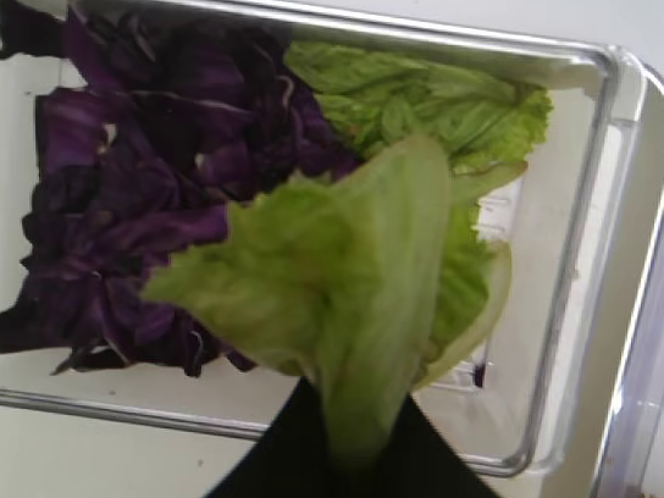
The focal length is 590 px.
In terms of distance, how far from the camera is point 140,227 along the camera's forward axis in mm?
205

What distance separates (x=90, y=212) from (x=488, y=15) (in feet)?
0.51

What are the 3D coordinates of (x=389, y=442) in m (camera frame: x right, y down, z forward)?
(0.008, 0.028, 0.085)

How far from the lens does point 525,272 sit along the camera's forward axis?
22.5 cm

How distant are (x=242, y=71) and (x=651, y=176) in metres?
0.15

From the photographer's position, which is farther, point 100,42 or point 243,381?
point 243,381

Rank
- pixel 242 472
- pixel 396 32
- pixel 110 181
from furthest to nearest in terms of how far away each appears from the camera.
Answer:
pixel 110 181 → pixel 396 32 → pixel 242 472

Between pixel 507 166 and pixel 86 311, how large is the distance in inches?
6.14

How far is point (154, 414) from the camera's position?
9.66 inches

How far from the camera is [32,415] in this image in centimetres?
24.8

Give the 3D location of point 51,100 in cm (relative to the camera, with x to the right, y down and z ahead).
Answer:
(-9.5, -5.0, 20.6)

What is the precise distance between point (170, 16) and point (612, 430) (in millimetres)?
224

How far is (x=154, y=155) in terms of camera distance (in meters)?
0.20

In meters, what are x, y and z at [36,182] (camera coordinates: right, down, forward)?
(-0.110, -0.025, 0.227)

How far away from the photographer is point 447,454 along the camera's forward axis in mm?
82

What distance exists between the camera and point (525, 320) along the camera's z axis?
0.751 ft

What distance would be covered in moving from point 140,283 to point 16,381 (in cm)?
7.8

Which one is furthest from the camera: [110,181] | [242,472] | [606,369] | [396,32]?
[606,369]

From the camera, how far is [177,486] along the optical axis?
0.821ft

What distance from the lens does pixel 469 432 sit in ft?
0.79

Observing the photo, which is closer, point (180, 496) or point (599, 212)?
point (599, 212)

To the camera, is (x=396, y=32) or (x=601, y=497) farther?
(x=601, y=497)

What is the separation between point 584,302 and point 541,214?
0.126ft
